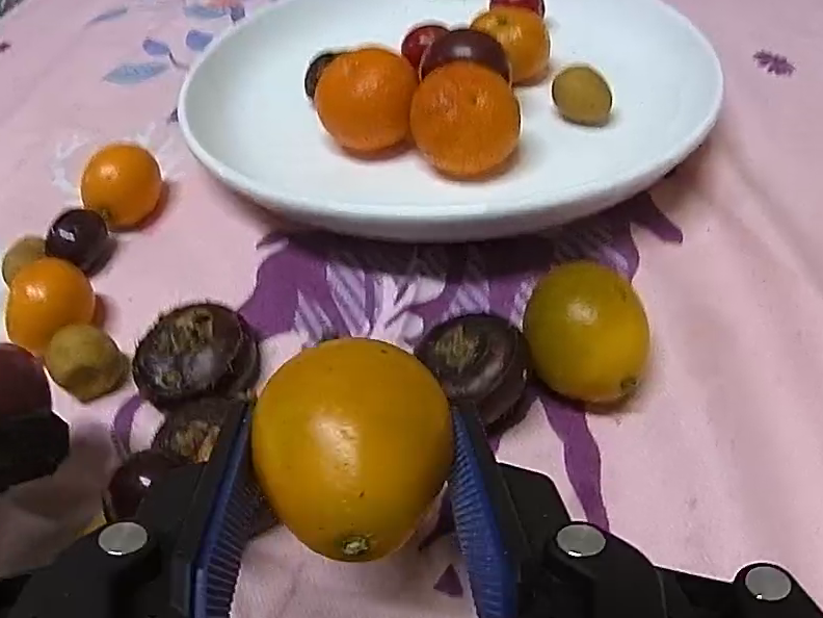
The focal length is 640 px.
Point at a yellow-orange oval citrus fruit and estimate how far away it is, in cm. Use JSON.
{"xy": [352, 429], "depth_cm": 10.2}
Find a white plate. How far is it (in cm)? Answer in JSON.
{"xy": [255, 132], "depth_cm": 30.5}
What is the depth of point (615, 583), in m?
0.068
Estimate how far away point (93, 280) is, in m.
0.259
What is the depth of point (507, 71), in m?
0.268
